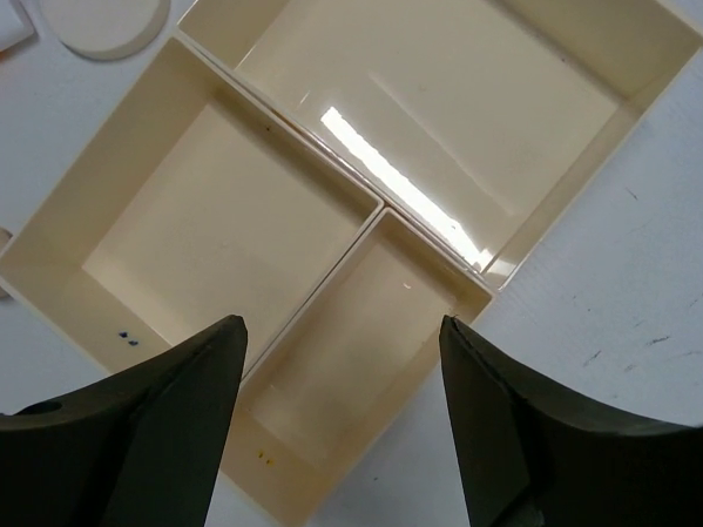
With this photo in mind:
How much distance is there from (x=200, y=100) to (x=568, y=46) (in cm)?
24.1

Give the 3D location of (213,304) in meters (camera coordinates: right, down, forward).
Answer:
(-0.093, 0.028, 0.312)

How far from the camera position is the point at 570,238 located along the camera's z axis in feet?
0.976

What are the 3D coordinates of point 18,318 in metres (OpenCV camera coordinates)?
(-0.237, 0.039, 0.328)

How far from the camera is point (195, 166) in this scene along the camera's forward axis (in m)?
0.315

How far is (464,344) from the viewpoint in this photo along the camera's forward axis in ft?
0.395

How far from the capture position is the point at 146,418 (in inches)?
3.20

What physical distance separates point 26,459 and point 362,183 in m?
0.201

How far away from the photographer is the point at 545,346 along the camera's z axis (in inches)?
11.69

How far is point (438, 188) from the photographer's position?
11.87 inches

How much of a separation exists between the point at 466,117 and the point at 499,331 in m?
0.142

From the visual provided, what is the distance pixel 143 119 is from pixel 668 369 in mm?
362

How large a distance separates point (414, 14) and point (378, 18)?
2.4cm

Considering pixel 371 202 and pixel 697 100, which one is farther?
pixel 697 100

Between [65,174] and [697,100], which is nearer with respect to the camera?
[65,174]

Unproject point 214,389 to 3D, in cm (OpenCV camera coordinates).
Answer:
(-3.5, 3.2, 11.8)

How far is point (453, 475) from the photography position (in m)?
0.299

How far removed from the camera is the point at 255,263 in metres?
0.310

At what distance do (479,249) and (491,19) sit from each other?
152 mm

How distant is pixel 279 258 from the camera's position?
0.309 m

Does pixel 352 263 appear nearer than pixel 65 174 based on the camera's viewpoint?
No
